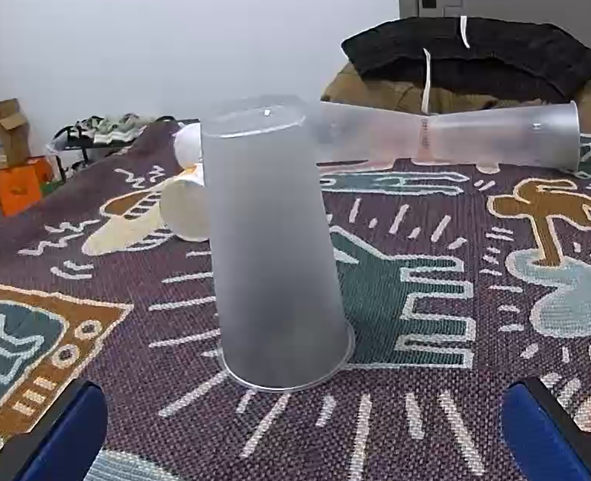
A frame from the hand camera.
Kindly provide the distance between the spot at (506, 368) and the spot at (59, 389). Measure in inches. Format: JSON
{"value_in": 11.1}
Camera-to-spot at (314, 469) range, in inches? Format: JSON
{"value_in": 8.3}
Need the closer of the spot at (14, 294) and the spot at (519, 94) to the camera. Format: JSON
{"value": "spot at (14, 294)"}
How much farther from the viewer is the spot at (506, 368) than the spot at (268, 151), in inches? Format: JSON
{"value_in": 1.4}
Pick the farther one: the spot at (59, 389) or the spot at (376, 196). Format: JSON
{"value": "spot at (376, 196)"}
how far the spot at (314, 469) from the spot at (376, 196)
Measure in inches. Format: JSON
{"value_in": 12.6}
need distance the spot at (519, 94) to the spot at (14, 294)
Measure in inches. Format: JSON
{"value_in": 30.6}
